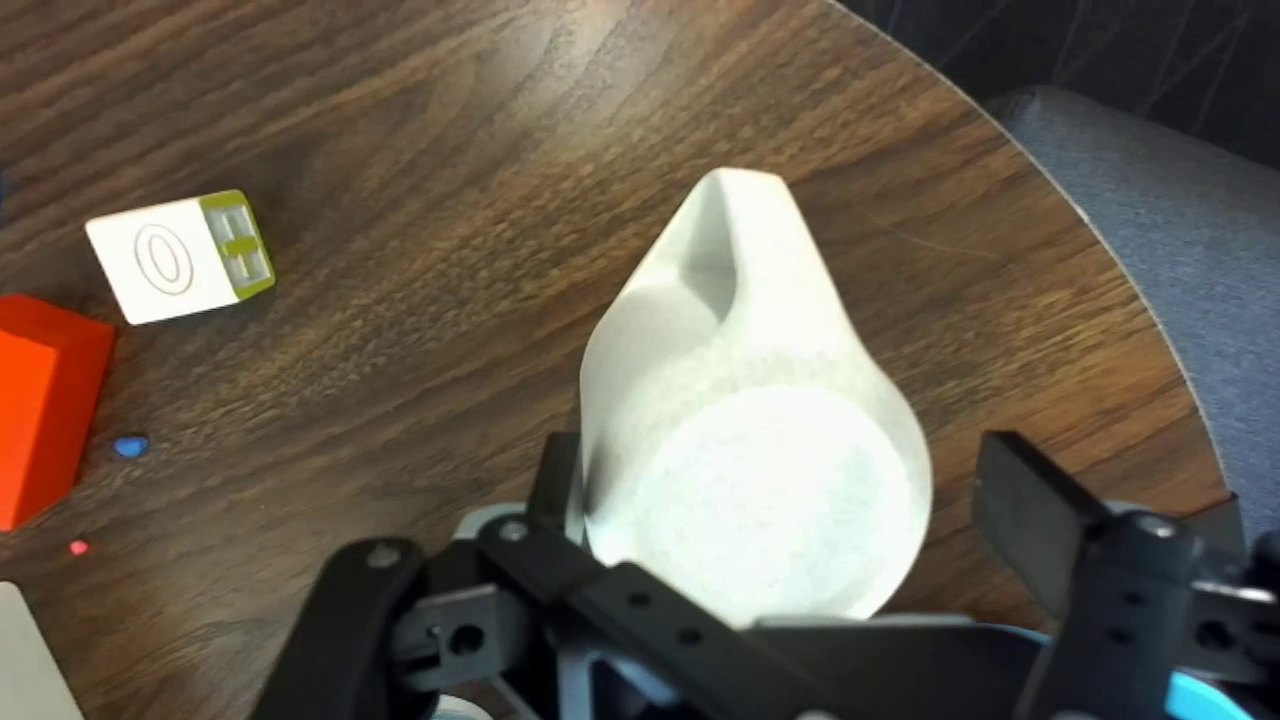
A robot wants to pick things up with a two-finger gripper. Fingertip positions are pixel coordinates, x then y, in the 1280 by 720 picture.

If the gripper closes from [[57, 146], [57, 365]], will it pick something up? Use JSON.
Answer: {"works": false, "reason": "misses"}

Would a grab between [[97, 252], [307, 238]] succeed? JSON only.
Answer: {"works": true}

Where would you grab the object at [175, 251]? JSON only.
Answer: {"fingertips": [[211, 138], [212, 355]]}

